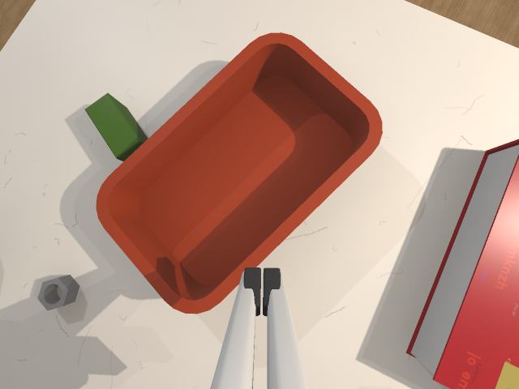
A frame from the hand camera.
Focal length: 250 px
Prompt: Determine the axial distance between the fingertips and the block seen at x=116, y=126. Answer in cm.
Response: About 8.7 centimeters along the axis.

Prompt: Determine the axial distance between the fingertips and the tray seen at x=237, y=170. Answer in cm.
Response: About 8.4 centimeters along the axis.

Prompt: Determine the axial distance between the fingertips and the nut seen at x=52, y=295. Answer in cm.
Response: About 3.3 centimeters along the axis.

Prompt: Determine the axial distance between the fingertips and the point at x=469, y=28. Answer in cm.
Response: About 14.4 centimeters along the axis.

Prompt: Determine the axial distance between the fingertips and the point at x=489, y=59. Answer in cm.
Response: About 12.8 centimeters along the axis.

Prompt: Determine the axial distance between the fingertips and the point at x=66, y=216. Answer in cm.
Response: About 7.0 centimeters along the axis.

